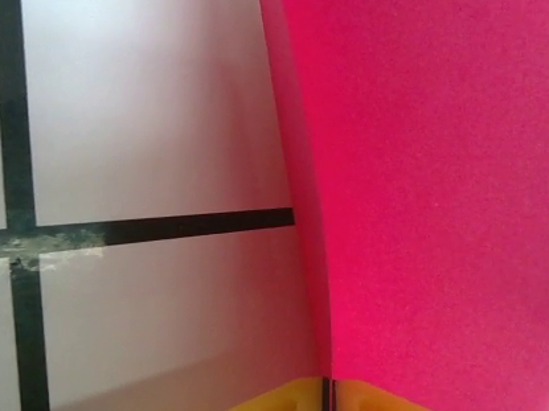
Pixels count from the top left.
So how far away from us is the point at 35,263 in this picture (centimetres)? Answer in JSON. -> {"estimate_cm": 7.9}
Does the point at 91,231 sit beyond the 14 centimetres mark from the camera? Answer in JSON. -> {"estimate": false}
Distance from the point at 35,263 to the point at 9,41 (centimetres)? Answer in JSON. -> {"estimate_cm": 3.2}
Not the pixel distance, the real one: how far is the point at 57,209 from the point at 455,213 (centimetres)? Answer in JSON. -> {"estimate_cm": 6.6}
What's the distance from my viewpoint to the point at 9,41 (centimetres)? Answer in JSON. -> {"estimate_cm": 7.8}
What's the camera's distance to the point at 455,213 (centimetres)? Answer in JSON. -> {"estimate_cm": 9.1}
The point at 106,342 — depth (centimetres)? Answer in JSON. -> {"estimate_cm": 8.6}
